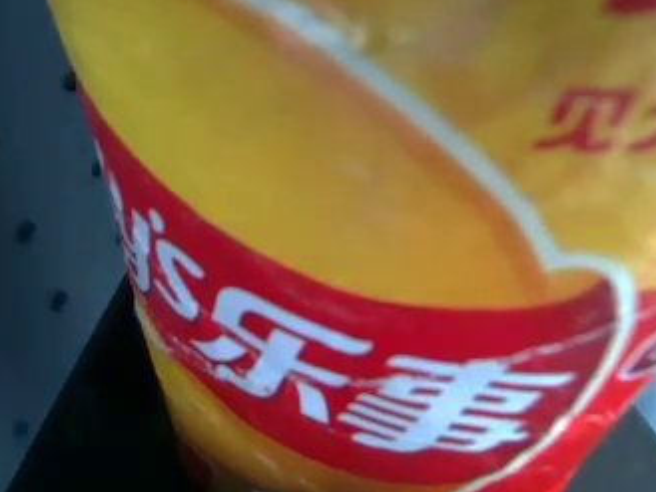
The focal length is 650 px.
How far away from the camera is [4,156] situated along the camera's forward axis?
128 millimetres

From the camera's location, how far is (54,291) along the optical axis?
15.6 centimetres

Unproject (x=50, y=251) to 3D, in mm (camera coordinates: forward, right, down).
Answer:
(150, -66, 1)

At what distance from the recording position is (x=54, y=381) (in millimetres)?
169

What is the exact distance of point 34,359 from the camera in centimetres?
15.8

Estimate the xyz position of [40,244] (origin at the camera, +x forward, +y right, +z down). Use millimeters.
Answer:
(146, -67, 0)

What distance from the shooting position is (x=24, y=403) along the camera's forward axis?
6.31 inches

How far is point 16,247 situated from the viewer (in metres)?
0.140

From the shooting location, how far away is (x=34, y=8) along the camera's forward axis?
12.2 cm

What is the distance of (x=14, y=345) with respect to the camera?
0.492ft

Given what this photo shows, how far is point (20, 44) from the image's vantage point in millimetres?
122
